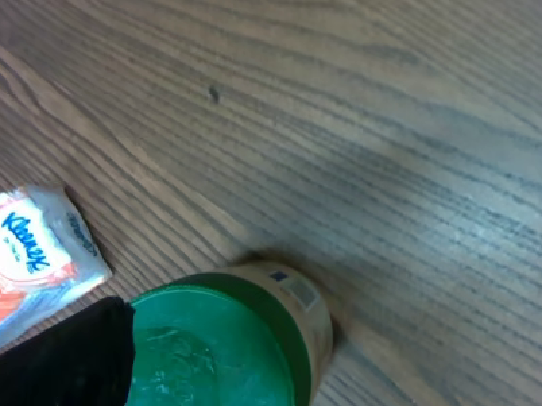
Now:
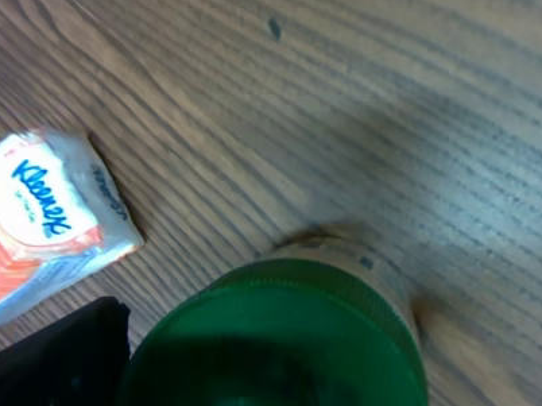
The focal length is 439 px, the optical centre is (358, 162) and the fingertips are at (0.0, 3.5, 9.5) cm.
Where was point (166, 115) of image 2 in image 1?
[129, 169]
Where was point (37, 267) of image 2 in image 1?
[22, 299]
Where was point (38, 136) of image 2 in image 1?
[23, 193]
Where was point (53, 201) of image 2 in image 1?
[34, 244]
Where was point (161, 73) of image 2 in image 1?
[124, 135]
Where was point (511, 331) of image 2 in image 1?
[416, 330]
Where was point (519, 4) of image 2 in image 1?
[407, 63]
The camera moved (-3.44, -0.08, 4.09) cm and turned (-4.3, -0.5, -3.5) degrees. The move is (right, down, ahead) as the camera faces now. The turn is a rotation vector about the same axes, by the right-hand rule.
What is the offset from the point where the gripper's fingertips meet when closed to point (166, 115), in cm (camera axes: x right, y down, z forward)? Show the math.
In image 1: (129, 169)
Lens distortion: small
Without the rotation = (129, 169) rotated by (4.3, 0.5, 3.5) degrees = (134, 122)
Disparity in x = 134 - 166 = -32 px
Pixels from centre = 134 - 358 = -224 px
Depth = (focal length · move right - pixels from centre · move ahead) / disparity = (439 · (-3.44) - (-224) · 4.09) / (-32) = (-1510.16 - (-916.16)) / (-32) = -594 / (-32) = 18.6 cm
Right of the camera = (x - centre x) · depth / focal length = (166 - 358) · 18.6 / 439 = -8.1 cm
Down from the camera = (y - centre y) · depth / focal length = (115 - 162) · 18.6 / 439 = -2.0 cm
From the fingertips = (right, down, depth) - fingertips = (-8.1, -2.0, 18.6) - (0.0, 3.5, 9.5) = (-8.1, -5.5, 9.1) cm
If I closed now, would that point be between the fingertips? no
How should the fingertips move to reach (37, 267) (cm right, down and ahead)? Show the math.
In image 1: (22, 299)
Lens distortion: small
Without the rotation = (22, 299) rotated by (4.3, 0.5, 3.5) degrees = (28, 243)
Disparity in y = 243 - 267 = -24 px
Pixels from centre = 243 - 162 = 81 px
Depth = (focal length · move down - pixels from centre · move ahead) / disparity = (439 · (-0.08) - 81 · 4.09) / (-24) = (-35.12 - 331.29) / (-24) = -366.41 / (-24) = 15.3 cm
Right of the camera ≈ -11.4 cm
Down from the camera ≈ 3.7 cm
From the fingertips = (right, down, depth) - fingertips = (-11.4, 3.7, 15.3) - (0.0, 3.5, 9.5) = (-11.4, 0.2, 5.8) cm
If I closed now, would that point be between the fingertips? no
